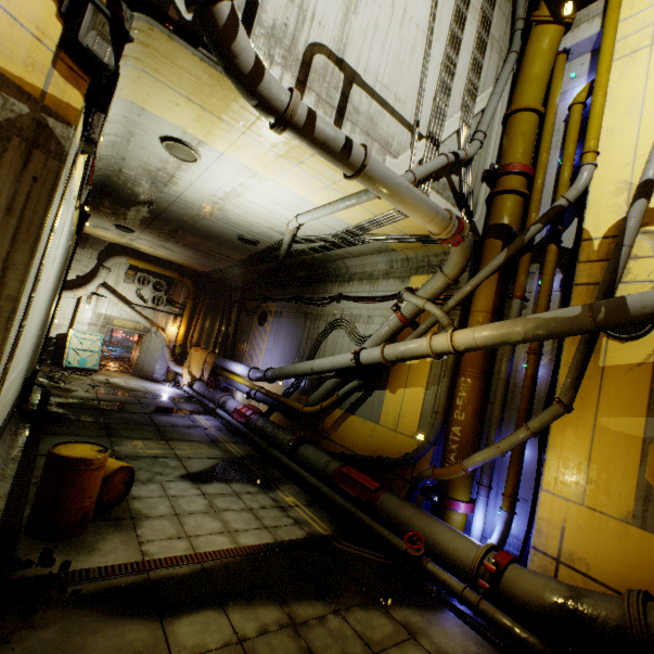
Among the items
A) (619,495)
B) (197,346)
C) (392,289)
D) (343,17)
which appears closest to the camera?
(619,495)

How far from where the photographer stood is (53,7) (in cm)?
365

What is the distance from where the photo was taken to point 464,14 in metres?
7.93

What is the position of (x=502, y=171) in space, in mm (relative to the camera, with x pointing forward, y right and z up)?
(8417, 4264, 3771)

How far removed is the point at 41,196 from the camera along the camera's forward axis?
3872 mm

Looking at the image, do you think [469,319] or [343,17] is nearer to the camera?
[343,17]

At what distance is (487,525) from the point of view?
755cm

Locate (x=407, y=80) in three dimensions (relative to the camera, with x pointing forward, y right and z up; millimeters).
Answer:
(7116, 1646, 5061)

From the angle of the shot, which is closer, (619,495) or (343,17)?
(619,495)

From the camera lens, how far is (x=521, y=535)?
7020 millimetres

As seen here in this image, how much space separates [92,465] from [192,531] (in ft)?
6.72

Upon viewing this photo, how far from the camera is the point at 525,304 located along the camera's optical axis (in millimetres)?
8056

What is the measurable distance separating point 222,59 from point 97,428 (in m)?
10.0

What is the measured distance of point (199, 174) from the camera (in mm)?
8566

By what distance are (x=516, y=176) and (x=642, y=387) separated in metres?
5.35

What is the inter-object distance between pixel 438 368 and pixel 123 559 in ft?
24.1

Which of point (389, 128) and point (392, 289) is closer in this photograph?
point (389, 128)

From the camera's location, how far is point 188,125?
6632mm

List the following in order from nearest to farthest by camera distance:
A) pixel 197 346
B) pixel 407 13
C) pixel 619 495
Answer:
pixel 619 495 → pixel 407 13 → pixel 197 346

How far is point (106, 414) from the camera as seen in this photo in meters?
11.6

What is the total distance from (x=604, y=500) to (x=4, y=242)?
9147 mm

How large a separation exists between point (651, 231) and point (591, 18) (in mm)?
5705

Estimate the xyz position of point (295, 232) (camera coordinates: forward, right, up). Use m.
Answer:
(10.45, -0.95, 2.85)
